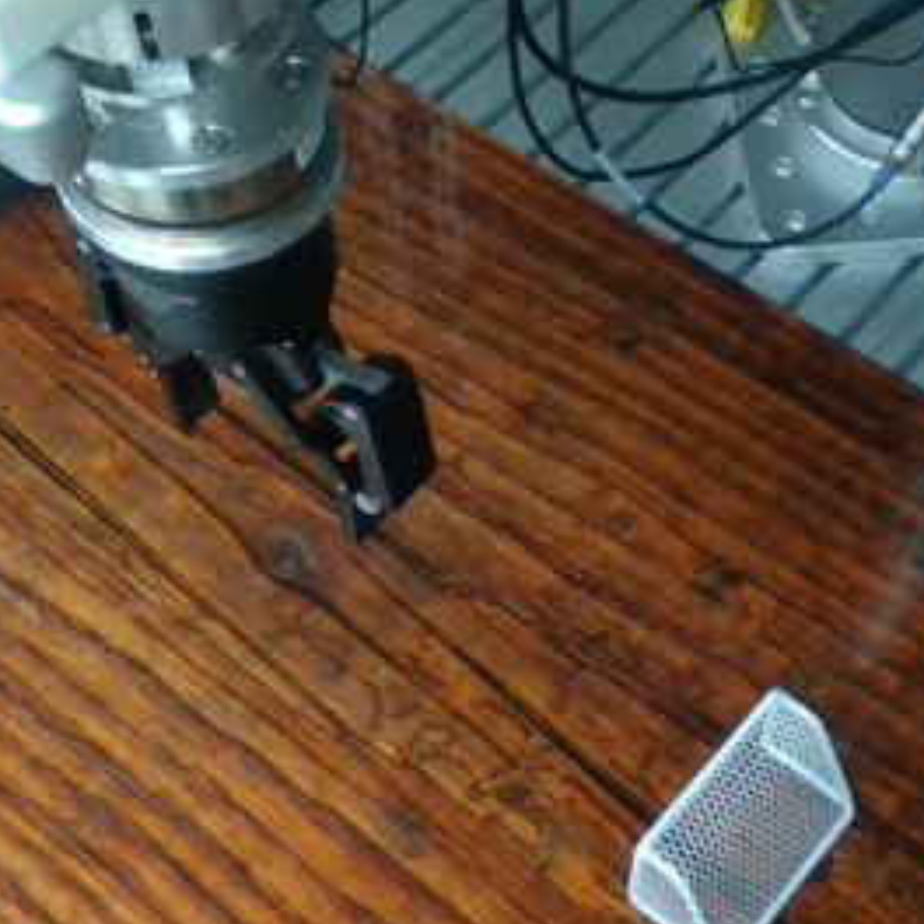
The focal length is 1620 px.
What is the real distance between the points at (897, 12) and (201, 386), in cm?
49.6
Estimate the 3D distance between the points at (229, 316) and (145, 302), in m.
0.029
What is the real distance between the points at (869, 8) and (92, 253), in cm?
53.6
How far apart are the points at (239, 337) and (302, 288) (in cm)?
2.6
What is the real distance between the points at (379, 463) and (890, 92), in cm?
54.4
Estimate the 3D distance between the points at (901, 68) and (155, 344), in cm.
53.3
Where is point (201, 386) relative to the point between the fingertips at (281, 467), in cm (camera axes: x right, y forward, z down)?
-3.3, 0.2, -3.3
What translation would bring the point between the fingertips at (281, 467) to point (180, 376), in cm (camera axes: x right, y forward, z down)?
-3.7, -1.3, -3.5
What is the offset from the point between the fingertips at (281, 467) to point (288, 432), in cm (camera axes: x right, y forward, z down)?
1.6, -7.3, -0.6
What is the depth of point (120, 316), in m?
0.615
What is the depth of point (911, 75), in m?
0.936
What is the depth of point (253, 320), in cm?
52.2
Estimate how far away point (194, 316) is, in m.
0.517
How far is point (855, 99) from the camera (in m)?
0.987
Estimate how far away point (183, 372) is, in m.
0.636
